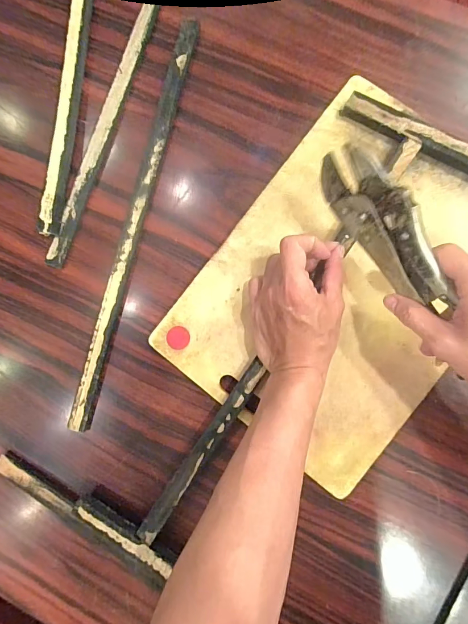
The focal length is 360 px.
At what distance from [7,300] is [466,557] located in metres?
0.545

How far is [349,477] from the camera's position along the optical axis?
359mm

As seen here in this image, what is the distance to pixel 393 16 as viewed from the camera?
15.07 inches

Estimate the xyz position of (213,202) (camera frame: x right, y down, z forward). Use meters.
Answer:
(-0.022, -0.118, 0.389)

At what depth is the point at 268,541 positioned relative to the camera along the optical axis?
219mm

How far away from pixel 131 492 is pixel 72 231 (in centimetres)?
28.8

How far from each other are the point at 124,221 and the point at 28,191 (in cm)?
11.9

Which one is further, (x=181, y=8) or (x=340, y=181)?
(x=181, y=8)

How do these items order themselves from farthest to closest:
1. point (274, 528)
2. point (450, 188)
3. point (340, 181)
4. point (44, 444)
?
1. point (44, 444)
2. point (450, 188)
3. point (340, 181)
4. point (274, 528)

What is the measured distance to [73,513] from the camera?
372 millimetres

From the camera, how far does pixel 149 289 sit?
393mm

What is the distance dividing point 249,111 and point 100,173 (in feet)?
0.582

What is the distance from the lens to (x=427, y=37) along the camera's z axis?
0.380 meters

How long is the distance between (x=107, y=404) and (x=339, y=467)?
24.9cm

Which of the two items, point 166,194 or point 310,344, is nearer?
point 310,344

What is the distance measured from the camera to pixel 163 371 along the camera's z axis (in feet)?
1.278

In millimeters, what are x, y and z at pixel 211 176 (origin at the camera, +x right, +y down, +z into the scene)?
(-25, -146, 391)

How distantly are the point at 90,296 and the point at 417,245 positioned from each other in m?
0.321

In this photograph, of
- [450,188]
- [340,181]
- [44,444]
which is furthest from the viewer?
[44,444]

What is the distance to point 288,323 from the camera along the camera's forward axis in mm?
306

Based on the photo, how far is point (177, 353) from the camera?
376 mm

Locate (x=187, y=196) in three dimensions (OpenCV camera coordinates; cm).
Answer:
(-5.0, -12.4, 39.1)
